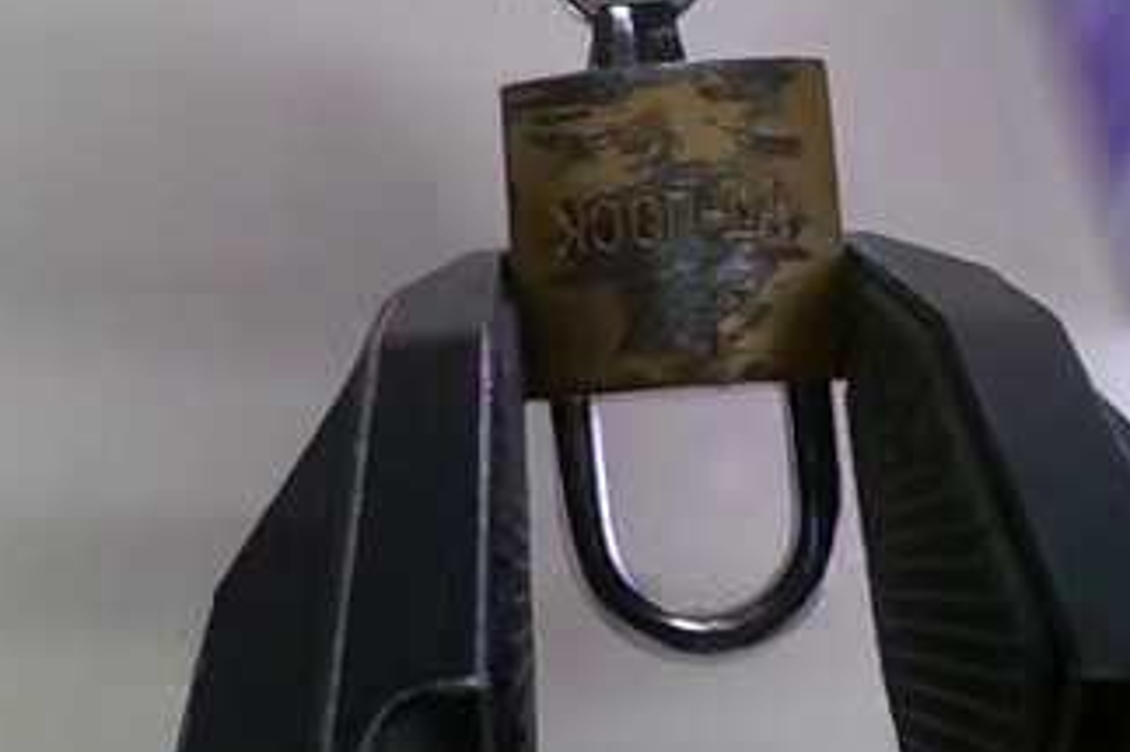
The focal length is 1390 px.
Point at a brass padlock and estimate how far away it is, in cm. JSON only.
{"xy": [676, 236], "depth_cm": 9.5}
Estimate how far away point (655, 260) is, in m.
0.10
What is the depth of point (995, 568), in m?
0.07
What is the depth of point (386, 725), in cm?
6.0
